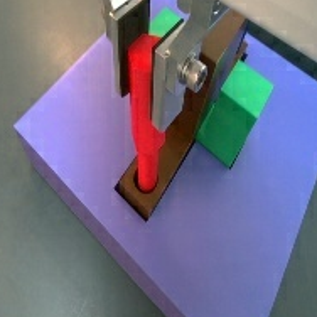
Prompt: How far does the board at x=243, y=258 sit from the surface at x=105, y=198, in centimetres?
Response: Somewhere around 11.2 cm.

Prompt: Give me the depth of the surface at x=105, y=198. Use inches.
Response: I'd say 8.2 in.

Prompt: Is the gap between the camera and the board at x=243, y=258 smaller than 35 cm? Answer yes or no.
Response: yes

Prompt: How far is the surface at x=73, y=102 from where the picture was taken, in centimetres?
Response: It's about 23.8 cm away.

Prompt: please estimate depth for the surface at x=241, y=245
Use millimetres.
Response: That's 210 mm.

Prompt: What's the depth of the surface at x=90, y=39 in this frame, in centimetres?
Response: I'd estimate 34.3 cm.

